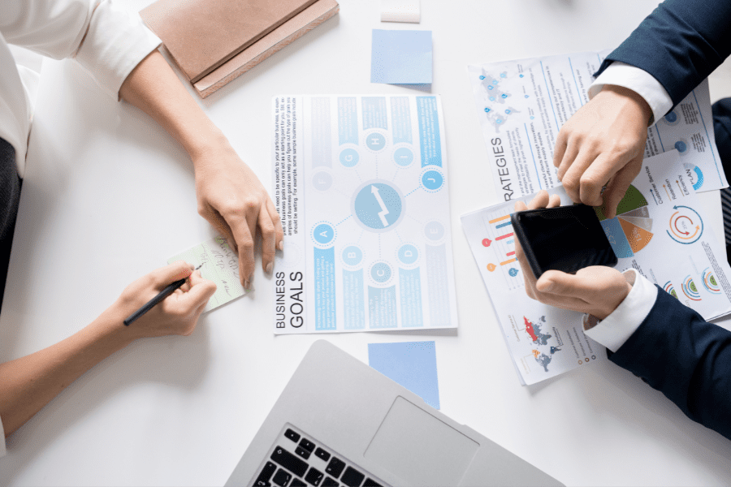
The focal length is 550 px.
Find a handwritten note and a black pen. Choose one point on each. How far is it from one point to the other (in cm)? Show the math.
Handwritten note: pixel (216, 269), depth: about 64.6 cm
Black pen: pixel (157, 299), depth: about 59.8 cm
Offset in the image plane: about 5.9 cm
Depth offset = 64.6 - 59.8 = 4.8 cm
Total distance = sqrt(offset in the image plane^2 + depth offset^2) = sqrt(5.9^2 + 4.8^2) = 7.6 cm
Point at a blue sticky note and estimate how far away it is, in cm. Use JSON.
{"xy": [408, 367], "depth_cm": 62.9}
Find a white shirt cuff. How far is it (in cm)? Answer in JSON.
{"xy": [636, 86], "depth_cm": 65.6}
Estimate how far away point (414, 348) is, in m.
0.63
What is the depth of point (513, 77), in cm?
71.1
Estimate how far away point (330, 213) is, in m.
0.66
